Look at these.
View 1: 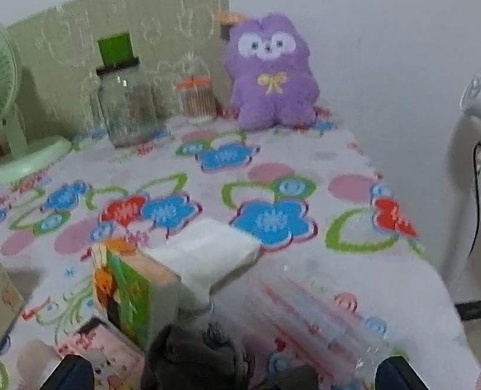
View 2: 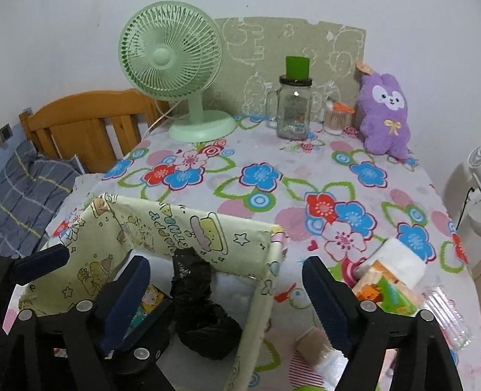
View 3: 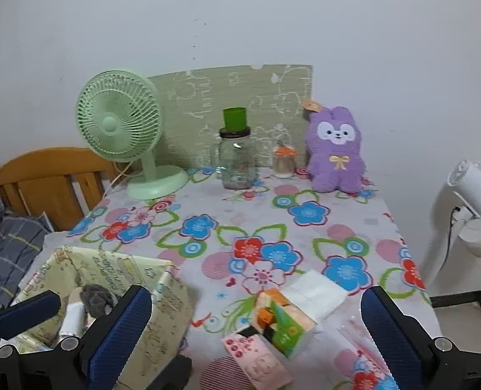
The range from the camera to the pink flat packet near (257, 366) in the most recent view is 0.244 meters.
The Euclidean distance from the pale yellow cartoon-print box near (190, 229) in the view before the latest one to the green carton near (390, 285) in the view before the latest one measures 0.203 meters.
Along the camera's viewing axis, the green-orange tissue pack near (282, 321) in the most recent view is 0.258 meters out.
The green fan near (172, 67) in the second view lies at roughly 0.361 meters from the camera.
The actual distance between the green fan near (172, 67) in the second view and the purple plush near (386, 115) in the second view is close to 0.467 meters.
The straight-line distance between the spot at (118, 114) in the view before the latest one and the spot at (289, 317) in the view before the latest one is 0.768 meters.
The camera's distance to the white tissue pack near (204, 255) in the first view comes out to 0.259 meters.
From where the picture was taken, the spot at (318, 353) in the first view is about 0.189 meters away.
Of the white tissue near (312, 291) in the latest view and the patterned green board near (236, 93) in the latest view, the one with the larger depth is the patterned green board.
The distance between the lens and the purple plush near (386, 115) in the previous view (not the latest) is 0.420 meters.
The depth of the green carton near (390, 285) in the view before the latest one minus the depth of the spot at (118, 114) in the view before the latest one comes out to -0.492 meters.
